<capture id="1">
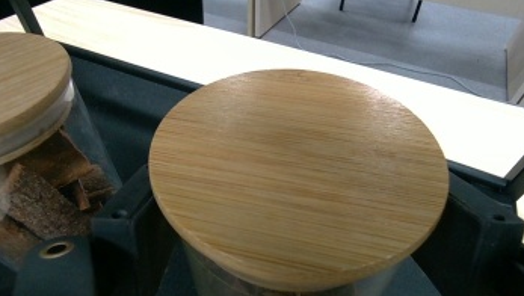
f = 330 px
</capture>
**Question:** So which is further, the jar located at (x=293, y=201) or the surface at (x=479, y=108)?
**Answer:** The surface at (x=479, y=108) is the more distant one.

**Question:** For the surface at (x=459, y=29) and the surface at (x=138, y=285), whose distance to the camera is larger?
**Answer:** I think the surface at (x=459, y=29).

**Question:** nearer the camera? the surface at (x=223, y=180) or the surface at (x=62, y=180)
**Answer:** Should be the surface at (x=223, y=180).

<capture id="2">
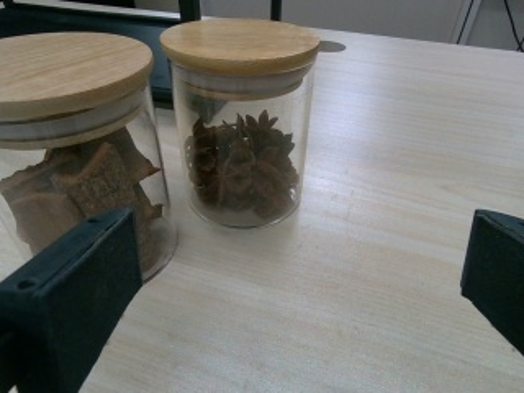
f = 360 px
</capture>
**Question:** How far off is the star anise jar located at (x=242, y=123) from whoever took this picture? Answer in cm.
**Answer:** It's about 14.7 centimeters away.

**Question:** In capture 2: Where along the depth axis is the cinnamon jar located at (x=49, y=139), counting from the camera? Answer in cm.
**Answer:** Estimated at 10.1 centimeters.

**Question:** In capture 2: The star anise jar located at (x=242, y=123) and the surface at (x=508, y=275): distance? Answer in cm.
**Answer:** Close to 10.5 centimeters.

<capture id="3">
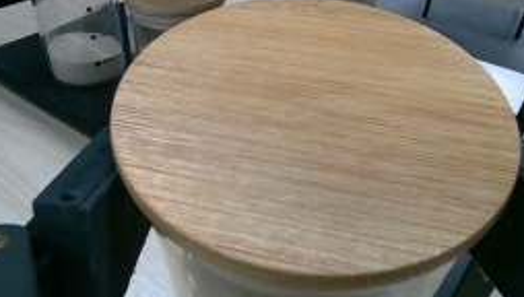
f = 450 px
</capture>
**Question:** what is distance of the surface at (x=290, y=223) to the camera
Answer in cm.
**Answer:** Estimated at 5.3 centimeters.

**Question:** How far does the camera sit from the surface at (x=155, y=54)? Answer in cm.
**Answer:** Somewhere near 7.3 centimeters.

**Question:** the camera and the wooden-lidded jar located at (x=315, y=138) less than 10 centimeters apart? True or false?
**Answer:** True

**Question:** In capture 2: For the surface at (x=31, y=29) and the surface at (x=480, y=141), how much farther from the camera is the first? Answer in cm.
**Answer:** 16.0 centimeters behind.

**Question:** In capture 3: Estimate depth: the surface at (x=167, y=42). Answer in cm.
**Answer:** I'd say 7.6 centimeters.

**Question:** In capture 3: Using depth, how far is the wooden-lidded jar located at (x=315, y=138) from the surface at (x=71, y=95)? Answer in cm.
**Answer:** I get 31.0 centimeters.

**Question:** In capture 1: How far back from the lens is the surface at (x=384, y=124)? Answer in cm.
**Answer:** About 7.1 centimeters.

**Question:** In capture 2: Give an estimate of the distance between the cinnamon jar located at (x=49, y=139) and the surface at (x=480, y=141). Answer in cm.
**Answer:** 27.1 centimeters

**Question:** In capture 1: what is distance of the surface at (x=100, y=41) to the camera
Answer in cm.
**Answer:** I'd say 33.2 centimeters.

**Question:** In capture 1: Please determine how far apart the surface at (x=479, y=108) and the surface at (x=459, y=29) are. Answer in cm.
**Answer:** Somewhere around 195.9 centimeters.

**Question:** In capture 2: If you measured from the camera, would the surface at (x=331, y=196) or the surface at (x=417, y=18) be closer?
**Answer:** The surface at (x=331, y=196).

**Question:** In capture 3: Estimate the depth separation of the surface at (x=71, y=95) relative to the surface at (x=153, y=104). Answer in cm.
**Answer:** Close to 26.5 centimeters.

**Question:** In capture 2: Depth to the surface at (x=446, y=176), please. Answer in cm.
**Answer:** That's 22.3 centimeters.

